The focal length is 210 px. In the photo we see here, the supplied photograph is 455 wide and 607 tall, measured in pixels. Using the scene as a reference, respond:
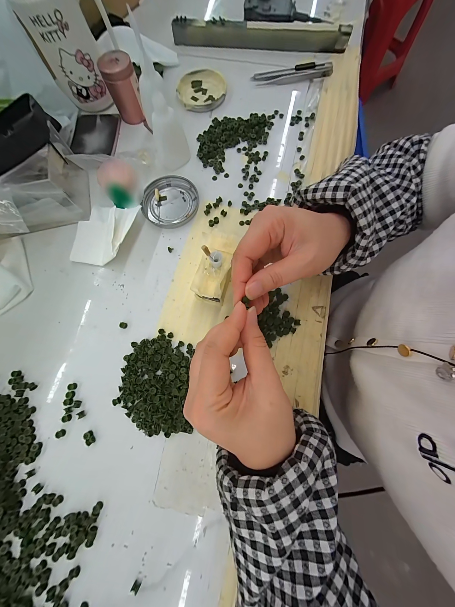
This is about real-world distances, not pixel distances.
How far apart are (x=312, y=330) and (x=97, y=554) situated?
31.2 cm

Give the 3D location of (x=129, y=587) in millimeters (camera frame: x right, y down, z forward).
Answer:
(-91, 264, 195)

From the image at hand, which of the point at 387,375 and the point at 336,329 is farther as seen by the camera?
the point at 336,329

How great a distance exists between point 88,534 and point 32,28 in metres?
0.57

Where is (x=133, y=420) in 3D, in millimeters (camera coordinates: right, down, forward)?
(-102, 127, 227)

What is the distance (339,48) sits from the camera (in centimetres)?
35.3

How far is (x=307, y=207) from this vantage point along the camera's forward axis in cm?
22.0

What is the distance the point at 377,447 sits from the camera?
190 mm

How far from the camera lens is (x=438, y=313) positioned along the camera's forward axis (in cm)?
17.4

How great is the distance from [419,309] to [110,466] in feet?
1.12

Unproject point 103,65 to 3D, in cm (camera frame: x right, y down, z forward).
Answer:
(-16.6, -31.7, 27.9)

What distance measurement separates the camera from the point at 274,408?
0.14 m

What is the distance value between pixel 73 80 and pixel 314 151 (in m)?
0.36

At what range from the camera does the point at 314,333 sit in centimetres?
24.7

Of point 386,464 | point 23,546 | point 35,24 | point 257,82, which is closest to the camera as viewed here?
point 386,464

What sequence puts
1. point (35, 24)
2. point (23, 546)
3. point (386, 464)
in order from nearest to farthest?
point (386, 464) → point (23, 546) → point (35, 24)

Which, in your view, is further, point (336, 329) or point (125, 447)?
point (336, 329)

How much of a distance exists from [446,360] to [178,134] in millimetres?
371

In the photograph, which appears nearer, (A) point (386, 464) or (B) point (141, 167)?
(A) point (386, 464)

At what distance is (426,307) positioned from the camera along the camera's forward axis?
18.4 centimetres

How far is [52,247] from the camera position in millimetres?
287

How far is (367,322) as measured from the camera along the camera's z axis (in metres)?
0.24

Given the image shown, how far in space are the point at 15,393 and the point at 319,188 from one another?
39.1 centimetres
